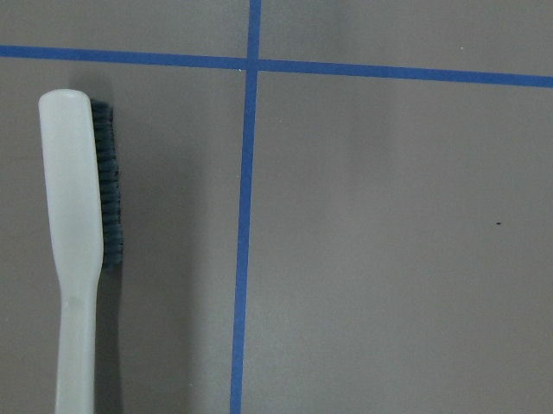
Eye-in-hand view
[request] Can you tell if the spot at pixel (437,68) is more than 0.17 metres away from the camera? Yes or no?
[reply] yes
[request] Has the spot at pixel (55,159) got more than 0.4 metres of space between it and the camera? Yes or no?
[reply] no
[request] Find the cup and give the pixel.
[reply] I don't see the cup anywhere in the frame.
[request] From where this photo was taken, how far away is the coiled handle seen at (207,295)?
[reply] I can't see the coiled handle here.
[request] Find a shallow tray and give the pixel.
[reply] I don't see the shallow tray anywhere in the frame.
[request] At which pixel can you see a brush, and how far away, in meters?
[reply] (73,241), 0.300 metres
